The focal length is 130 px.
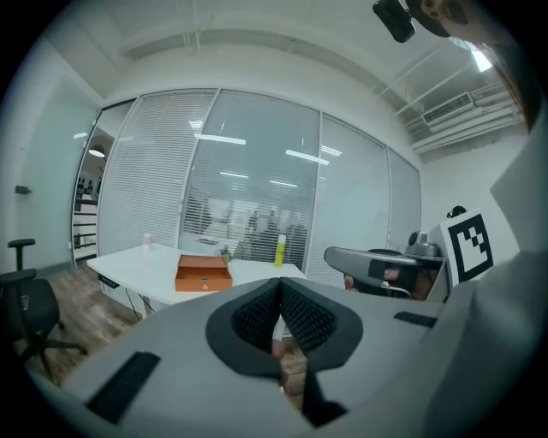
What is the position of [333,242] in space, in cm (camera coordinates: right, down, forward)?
(54.5, 24.0, 114.4)

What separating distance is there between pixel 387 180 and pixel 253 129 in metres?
1.713

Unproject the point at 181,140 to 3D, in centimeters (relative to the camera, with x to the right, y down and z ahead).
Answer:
(-80.5, -65.9, 87.3)

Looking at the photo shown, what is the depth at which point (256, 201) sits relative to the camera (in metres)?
1.009

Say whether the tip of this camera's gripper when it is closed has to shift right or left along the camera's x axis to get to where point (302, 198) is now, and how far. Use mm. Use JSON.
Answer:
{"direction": "right", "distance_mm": 224}

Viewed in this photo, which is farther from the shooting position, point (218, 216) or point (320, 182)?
point (320, 182)

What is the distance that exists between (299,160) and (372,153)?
3.436ft

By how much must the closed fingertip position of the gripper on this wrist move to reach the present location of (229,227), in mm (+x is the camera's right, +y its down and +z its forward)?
(-362, 31, 858)

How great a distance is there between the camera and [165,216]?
849 mm

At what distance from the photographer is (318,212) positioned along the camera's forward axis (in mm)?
1111

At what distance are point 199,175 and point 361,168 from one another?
162.0 centimetres

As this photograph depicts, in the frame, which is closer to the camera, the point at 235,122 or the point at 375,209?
the point at 235,122

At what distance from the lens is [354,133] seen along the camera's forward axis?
1.239 metres

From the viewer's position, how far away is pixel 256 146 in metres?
1.011

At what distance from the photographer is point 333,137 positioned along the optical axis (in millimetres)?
1171

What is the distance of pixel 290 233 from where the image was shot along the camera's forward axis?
106.4cm

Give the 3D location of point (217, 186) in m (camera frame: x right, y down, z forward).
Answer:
(-0.451, -0.238, 0.950)

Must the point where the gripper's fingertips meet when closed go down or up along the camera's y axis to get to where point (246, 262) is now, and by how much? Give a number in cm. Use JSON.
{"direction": "down", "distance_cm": 28.4}

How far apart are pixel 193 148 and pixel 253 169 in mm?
547

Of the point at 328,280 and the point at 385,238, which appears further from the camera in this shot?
the point at 385,238

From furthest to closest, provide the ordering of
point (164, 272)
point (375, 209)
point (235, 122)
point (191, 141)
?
point (375, 209) → point (235, 122) → point (191, 141) → point (164, 272)

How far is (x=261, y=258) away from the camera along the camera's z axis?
39.97 inches

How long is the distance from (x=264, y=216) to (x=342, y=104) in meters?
1.722

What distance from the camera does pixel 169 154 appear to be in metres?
0.850

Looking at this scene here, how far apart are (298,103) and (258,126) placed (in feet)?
1.816

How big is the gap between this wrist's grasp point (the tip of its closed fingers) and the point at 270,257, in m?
0.961

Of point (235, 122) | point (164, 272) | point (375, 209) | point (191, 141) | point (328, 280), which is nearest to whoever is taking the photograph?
point (164, 272)
